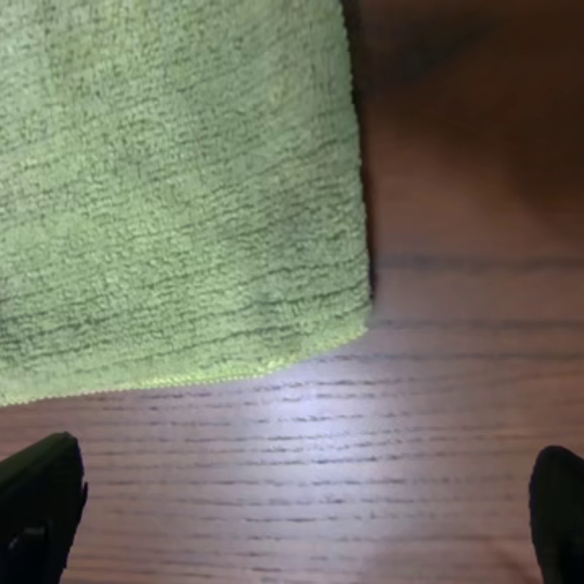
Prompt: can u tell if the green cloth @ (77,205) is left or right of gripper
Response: Left.

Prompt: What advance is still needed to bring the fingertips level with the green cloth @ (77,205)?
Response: Approx. 3.4 in.

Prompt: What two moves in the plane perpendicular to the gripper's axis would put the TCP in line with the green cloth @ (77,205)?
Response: Left 2.8 in and up 1.1 in.

